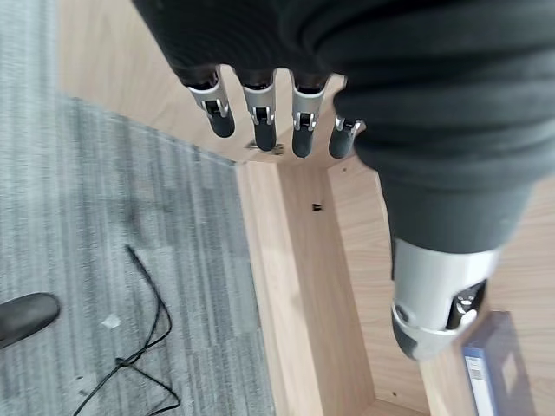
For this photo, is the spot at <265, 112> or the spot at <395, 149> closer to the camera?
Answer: The spot at <395, 149>
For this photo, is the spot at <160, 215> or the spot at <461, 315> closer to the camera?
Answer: The spot at <461, 315>
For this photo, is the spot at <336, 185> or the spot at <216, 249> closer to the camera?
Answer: The spot at <216, 249>
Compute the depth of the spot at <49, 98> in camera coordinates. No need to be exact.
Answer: 0.56m
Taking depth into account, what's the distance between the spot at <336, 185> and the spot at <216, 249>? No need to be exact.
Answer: 0.45m
